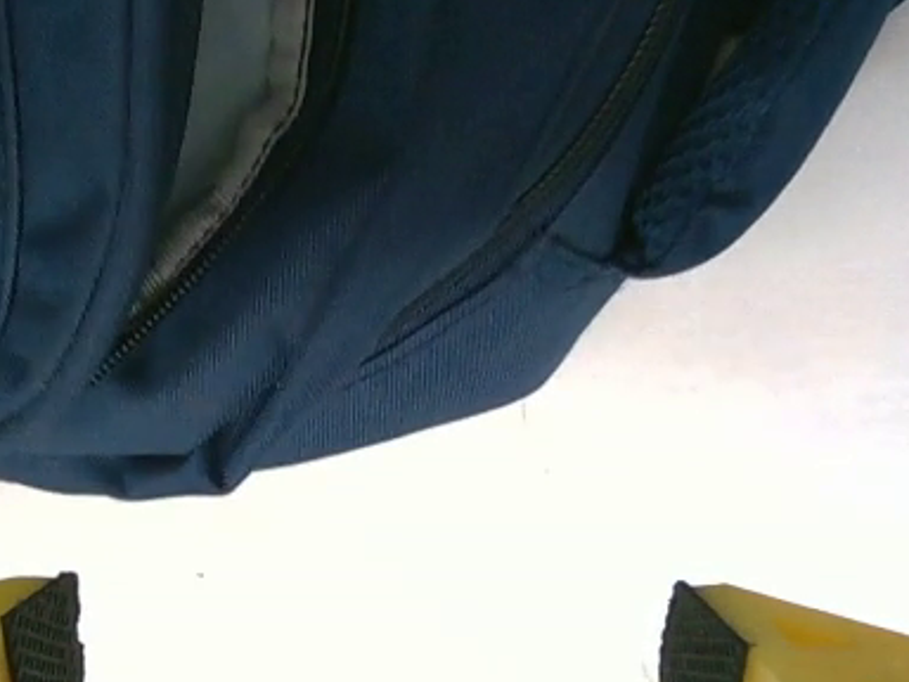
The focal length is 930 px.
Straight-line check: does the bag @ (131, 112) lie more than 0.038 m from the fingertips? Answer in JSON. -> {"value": true}
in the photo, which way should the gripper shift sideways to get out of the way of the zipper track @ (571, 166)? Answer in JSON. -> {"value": "left"}
